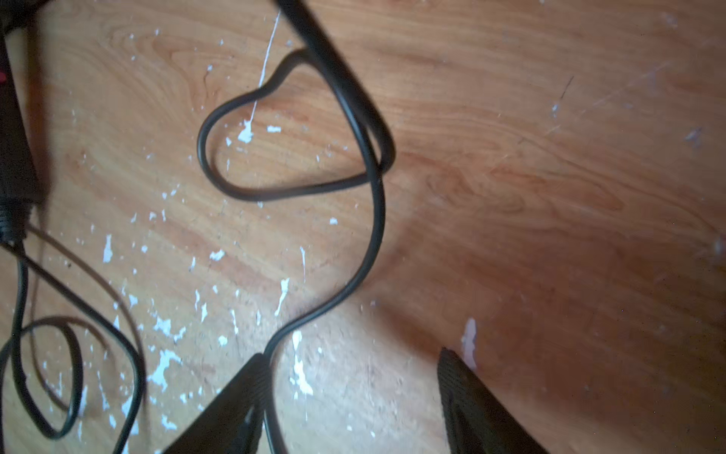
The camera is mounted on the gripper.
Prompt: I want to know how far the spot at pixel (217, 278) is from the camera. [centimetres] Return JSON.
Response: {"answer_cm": 16}

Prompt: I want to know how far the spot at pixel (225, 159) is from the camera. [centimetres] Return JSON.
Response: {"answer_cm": 17}

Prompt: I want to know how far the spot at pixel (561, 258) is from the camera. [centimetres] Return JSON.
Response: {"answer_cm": 11}

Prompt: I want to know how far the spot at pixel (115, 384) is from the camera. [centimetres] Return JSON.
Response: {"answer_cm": 18}

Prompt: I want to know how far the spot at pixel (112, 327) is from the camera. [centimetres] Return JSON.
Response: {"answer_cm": 18}

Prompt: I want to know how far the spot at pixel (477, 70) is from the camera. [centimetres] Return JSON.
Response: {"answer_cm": 13}

